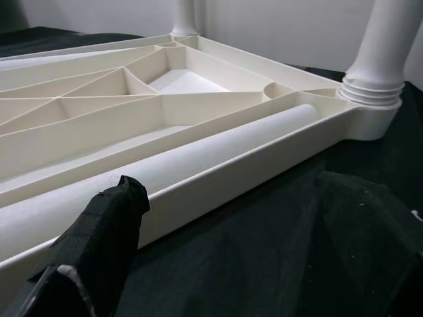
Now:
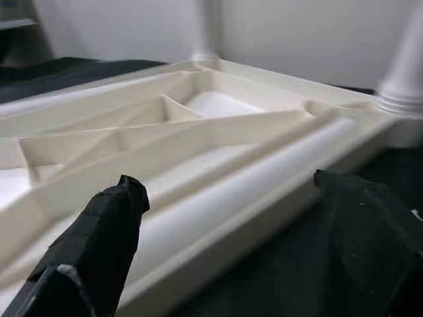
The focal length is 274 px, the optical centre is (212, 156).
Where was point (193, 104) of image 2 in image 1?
[158, 80]
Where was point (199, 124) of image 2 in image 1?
[149, 99]
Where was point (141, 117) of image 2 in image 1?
[96, 89]
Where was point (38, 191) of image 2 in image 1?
out of view
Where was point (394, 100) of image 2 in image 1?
[356, 87]
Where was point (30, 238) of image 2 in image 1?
out of view
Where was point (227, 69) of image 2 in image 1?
[203, 46]
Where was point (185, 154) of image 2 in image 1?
[132, 129]
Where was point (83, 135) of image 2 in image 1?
[23, 101]
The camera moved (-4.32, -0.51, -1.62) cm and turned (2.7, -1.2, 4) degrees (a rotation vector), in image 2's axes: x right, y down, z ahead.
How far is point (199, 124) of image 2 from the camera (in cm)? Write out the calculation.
Same point in image 1: (149, 99)
Lens distortion: small
With the camera's turn undone = (149, 99) rotated by (-2.7, 1.2, -4) degrees = (152, 117)
Disparity in x = 152 - 199 = -47 px
Pixels from centre = 152 - 212 = -60 px
Depth = (focal length * move right - pixels from centre * move ahead) / disparity = (274 * (-4.32) - (-60) * (-1.62)) / (-47) = (-1183.68 - 97.2) / (-47) = -1280.88 / (-47) = 27.3 cm
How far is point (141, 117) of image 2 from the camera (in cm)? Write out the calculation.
Same point in image 1: (96, 89)
Lens distortion: small
With the camera's turn undone = (96, 89) rotated by (-2.7, 1.2, -4) degrees = (100, 111)
Disparity in x = 100 - 141 = -41 px
Pixels from centre = 100 - 212 = -112 px
Depth = (focal length * move right - pixels from centre * move ahead) / disparity = (274 * (-4.32) - (-112) * (-1.62)) / (-41) = (-1183.68 - 181.44) / (-41) = -1365.12 / (-41) = 33.3 cm
